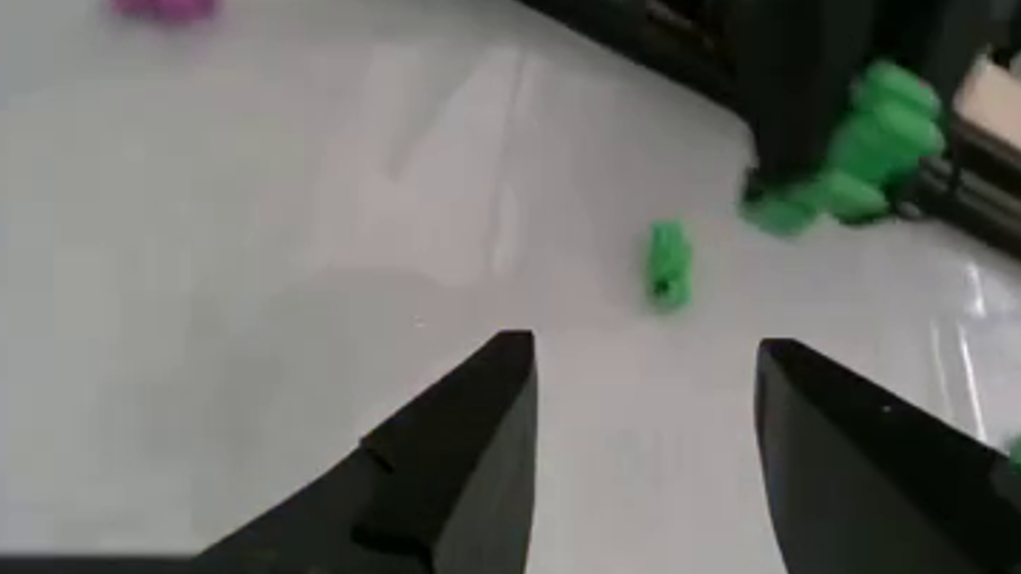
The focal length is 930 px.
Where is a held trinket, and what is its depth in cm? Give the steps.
Pixel: (854, 152)
Opposite edges: (779, 234), (931, 88)
Span in pixels = sqrt((931 - 779)^2 + (234 - 88)^2) = 211 px
Physical span: about 3.3 cm
Distance from the camera = focal length * physical span / span in pixels = 930 * 3.3 / 211 = 14.5 cm
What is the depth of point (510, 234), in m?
0.345
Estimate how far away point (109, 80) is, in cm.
29.3
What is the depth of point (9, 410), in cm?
23.1
